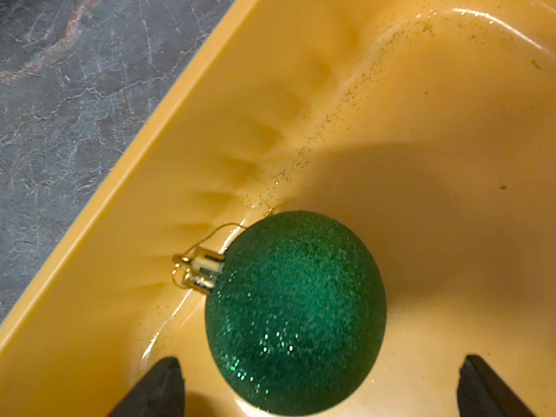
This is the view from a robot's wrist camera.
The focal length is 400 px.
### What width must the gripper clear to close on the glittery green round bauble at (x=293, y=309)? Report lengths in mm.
About 51mm

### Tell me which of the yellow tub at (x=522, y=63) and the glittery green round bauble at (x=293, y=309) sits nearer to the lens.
The glittery green round bauble

